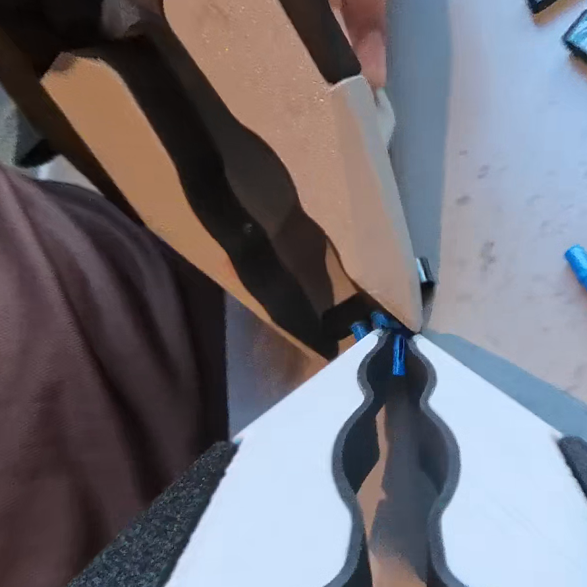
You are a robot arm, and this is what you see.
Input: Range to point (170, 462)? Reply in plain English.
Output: The distance between the lens and point (170, 462) is 0.254 m.
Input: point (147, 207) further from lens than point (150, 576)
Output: Yep.
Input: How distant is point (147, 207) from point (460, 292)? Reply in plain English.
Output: A string stretched from point (460, 292) to point (147, 207) would measure 0.089 m.
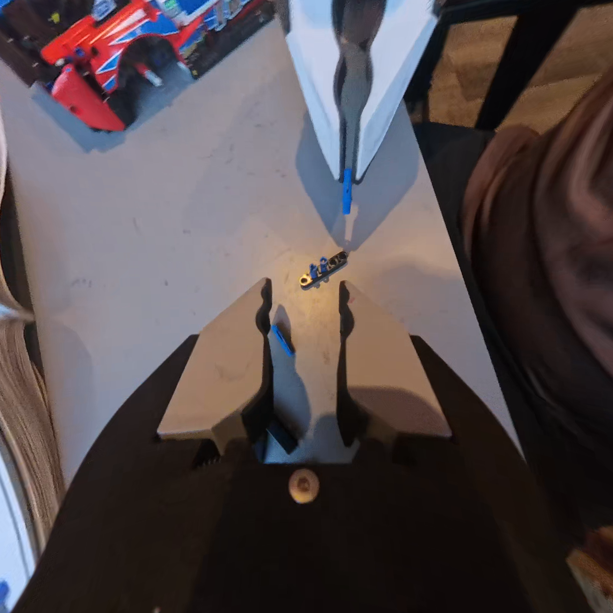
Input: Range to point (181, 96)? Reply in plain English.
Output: The distance between the lens and point (181, 96) is 0.223 m.
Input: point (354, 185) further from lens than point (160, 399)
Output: Yep.
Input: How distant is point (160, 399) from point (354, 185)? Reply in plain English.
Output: A string stretched from point (354, 185) to point (160, 399) would measure 0.192 m.
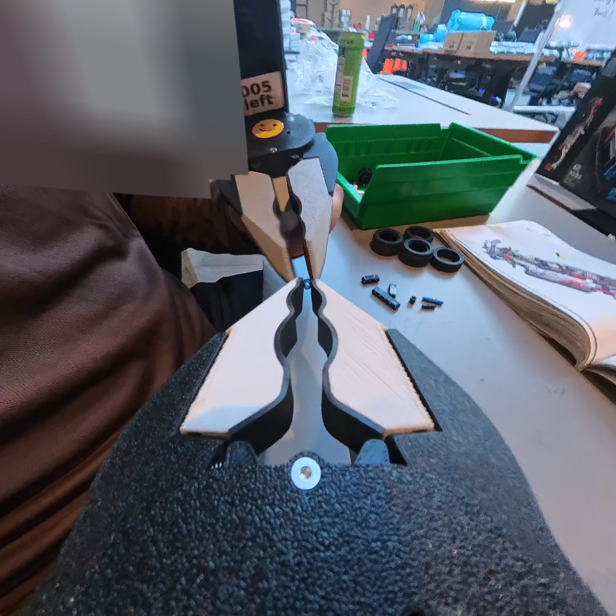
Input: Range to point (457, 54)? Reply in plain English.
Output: The distance between the lens and point (457, 54) is 2.417 m.
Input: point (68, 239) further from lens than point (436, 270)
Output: Nope.
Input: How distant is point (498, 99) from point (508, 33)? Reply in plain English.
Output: A string stretched from point (508, 33) to point (498, 99) would measure 0.537 m.
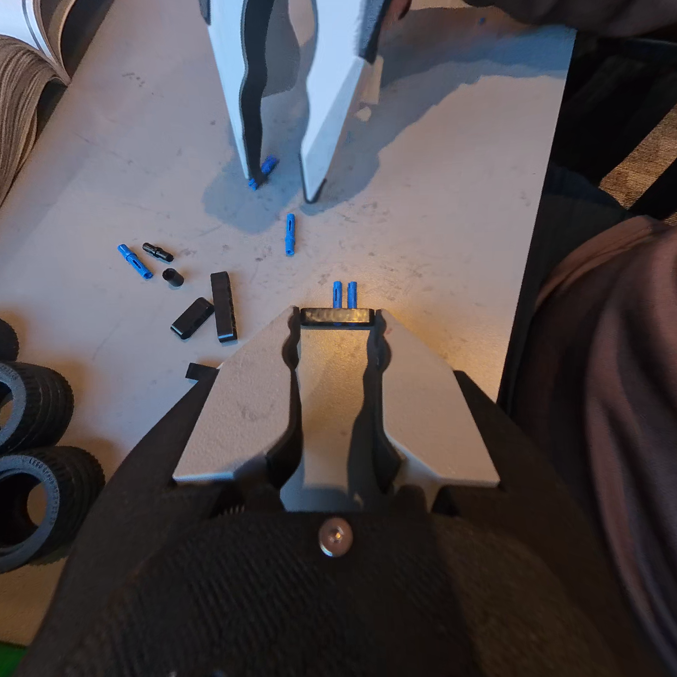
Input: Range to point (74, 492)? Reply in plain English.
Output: The distance between the lens and point (74, 492) is 0.117 m.
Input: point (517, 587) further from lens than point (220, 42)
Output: Nope.
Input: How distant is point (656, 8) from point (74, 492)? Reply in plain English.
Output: A string stretched from point (74, 492) to point (656, 8) would measure 0.408 m.
